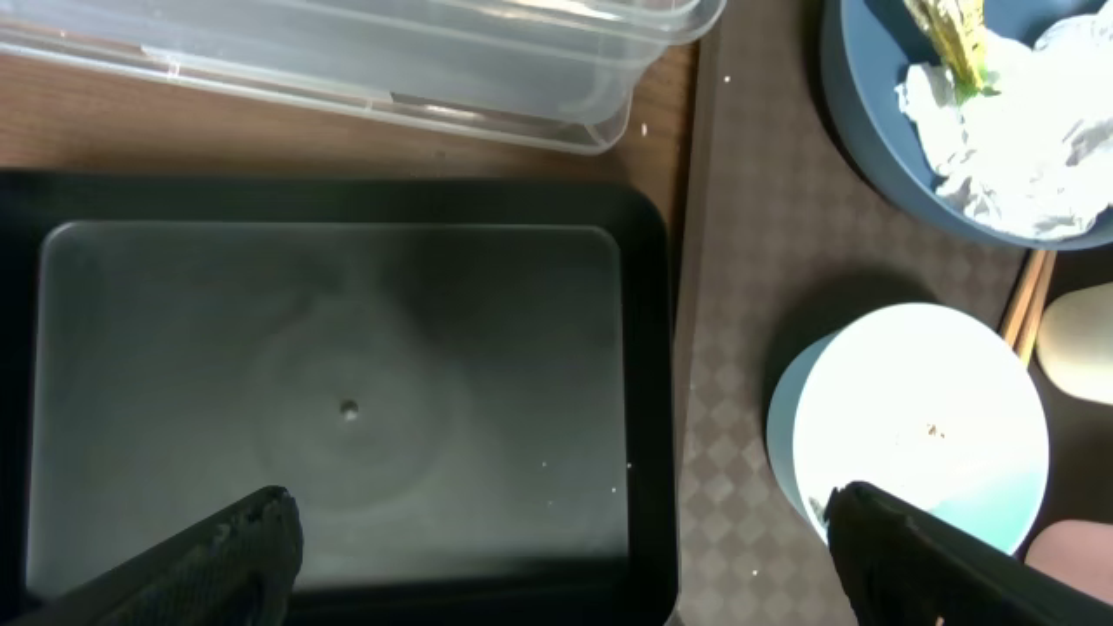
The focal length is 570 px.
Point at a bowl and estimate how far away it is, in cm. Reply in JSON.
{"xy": [906, 411], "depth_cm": 26.6}
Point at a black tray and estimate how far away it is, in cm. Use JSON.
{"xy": [515, 268], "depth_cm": 26.1}
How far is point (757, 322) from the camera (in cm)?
27.8
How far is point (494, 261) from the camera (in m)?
0.26
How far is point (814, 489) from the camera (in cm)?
22.7
